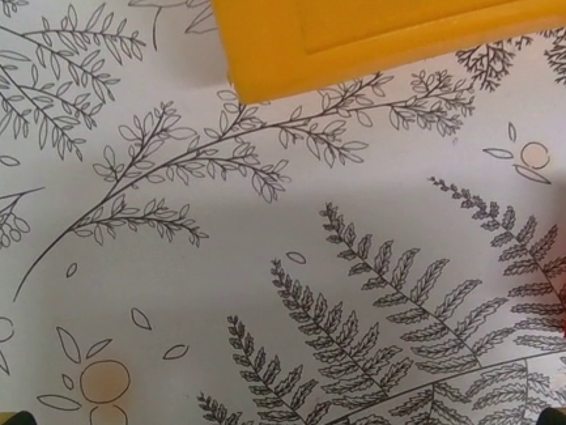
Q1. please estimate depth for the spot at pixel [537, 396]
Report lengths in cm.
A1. 12.6 cm.

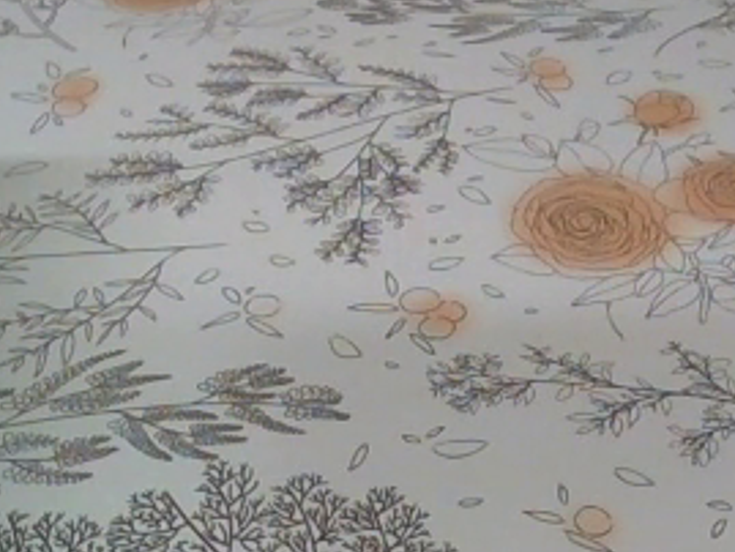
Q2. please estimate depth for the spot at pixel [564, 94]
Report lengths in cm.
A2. 31.6 cm.

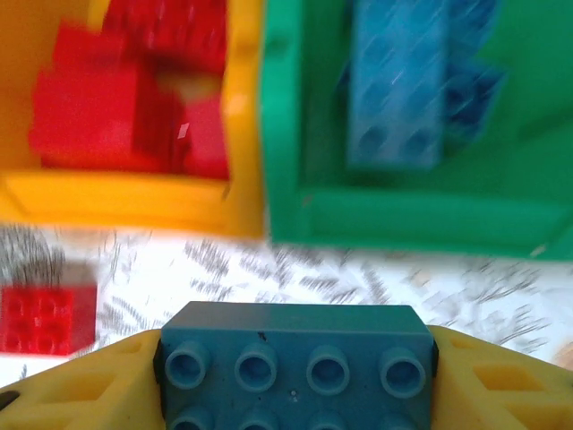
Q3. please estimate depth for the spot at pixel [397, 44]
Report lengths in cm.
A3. 12.6 cm.

